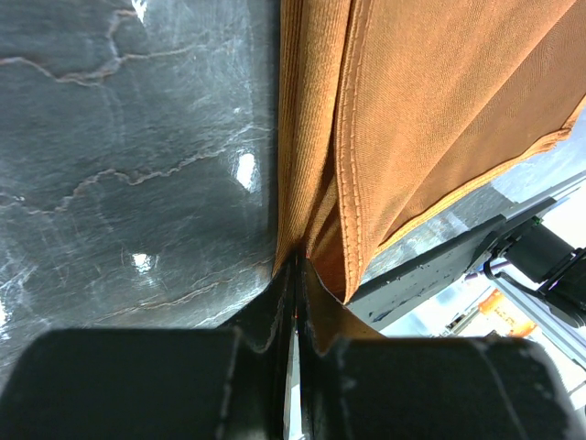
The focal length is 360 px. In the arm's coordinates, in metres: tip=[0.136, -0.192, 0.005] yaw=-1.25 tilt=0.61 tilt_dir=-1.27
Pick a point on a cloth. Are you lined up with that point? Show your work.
Cloth: pixel (412, 100)
Going straight down, the gripper lands at: (290, 261)
Offset right in the image ≈ 0.047 m
Offset up in the image ≈ 0.060 m
Image right, in the arm's axes = (cos(yaw), sin(yaw)) = (cos(-1.25), sin(-1.25)) = (0.315, -0.949)
Image up, in the arm's axes = (-sin(yaw), cos(yaw)) = (0.949, 0.315)
Move = offset right * image right + offset up * image up = 0.047 * (0.315, -0.949) + 0.060 * (0.949, 0.315) = (0.072, -0.026) m
New position = tip + move = (0.136, -0.192) + (0.072, -0.026) = (0.208, -0.218) m
Distance to move = sqrt(0.072^2 + (-0.026)^2) = 0.077 m
Lined up (within 0.02 m)? 0.077 >= 0.02, so no
